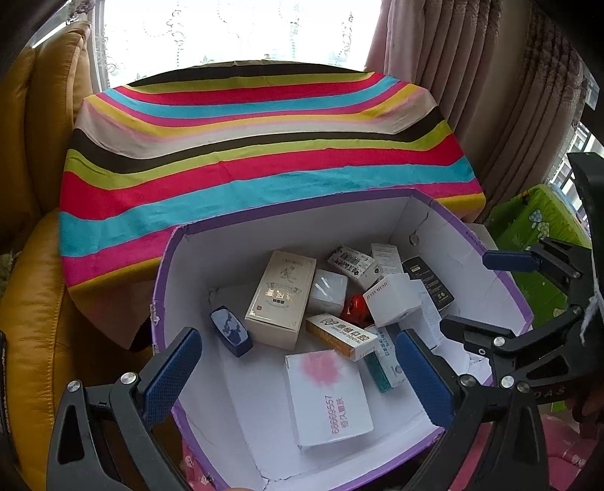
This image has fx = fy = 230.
1. Assess if the point seen at (340, 336) is at a larger distance from the camera than the striped cloth seen at (264, 151). Reply YES or NO.
NO.
2. From where this photo was taken, how far away is the beige carton seen at (281, 298)? Report lengths in centimeters.
It's about 20.7 centimeters away.
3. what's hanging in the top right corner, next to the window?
a curtain
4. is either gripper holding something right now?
no, both are empty
5. Please tell me the depth of the pink-flowered flat carton seen at (327, 393) as seen from the camera. Report lengths in centimeters.
Close to 16.4 centimeters.
6. How far is the surface at (298, 409) away from the purple-rimmed white box seen at (196, 272)? Report lengths in centimeters.
15.8 centimeters
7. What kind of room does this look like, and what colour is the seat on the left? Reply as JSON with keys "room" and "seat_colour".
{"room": "living room", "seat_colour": "tan"}
